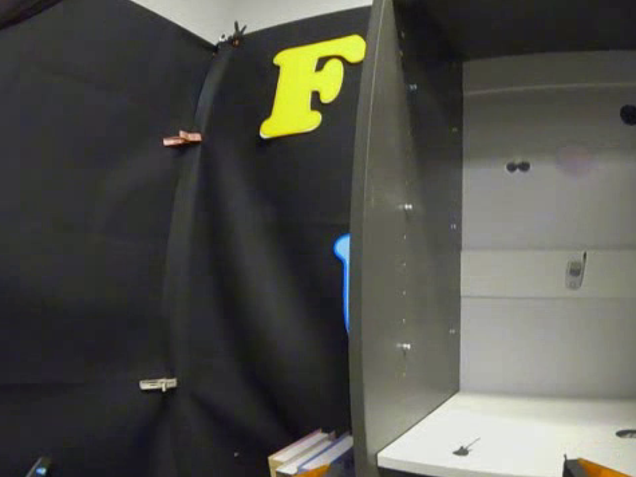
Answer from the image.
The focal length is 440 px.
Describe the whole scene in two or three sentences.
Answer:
A dark grey cabinet stands open on the right, with a pale back panel and a white shelf that is nearly empty. To the left, black fabric covers the wall, held by clips and decorated with a yellow letter F and a partly hidden blue shape. A few book-like items stand at the bottom, next to the cabinet.
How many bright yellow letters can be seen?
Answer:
One
When you look at this photo, can you tell me which of the two, the open cabinet located at (556,224) or the surface at (340,385), is positioned farther away from the camera that took it?
Answer:
the surface at (340,385)
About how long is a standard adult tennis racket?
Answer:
About 68 cm (27 inches)
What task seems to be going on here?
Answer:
Unclear, perhaps reaching into a cabinet
depth from camera for the surface at (209,369)
Answer:
about 94.7 centimetres
Looking at this photo, what's the depth of the surface at (173,320)?
Answer:
about 99.2 centimetres
Estimate depth: the surface at (431,257).
Answer:
about 50.7 centimetres
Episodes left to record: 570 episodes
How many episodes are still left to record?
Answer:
There are 570 episodes left to record.
